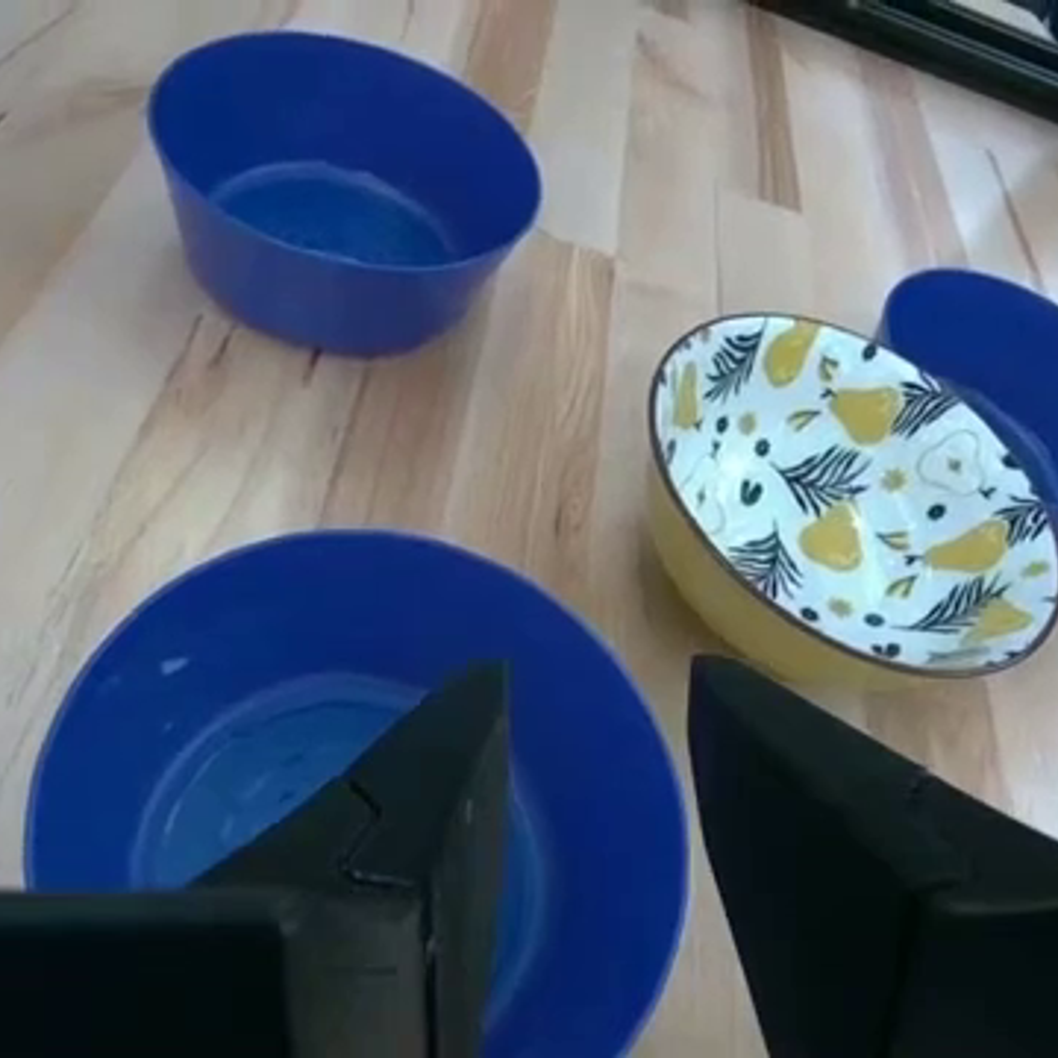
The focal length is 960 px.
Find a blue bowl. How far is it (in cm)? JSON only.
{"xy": [354, 174], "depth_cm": 35.5}
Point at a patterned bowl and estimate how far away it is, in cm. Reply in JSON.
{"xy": [850, 518], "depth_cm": 30.6}
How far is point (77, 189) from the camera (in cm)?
31.6
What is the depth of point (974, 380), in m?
0.385
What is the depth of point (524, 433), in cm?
31.0
